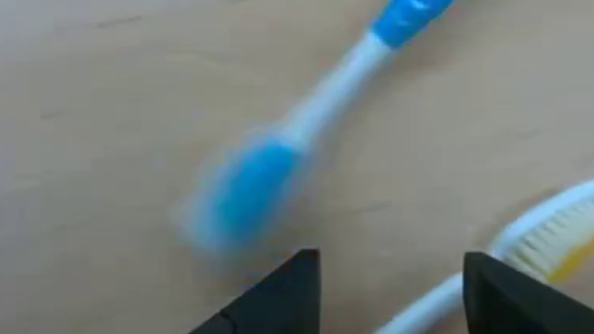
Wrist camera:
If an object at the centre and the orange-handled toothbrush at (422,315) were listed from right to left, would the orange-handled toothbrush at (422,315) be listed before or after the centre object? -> before
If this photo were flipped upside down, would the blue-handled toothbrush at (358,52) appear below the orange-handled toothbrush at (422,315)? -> yes
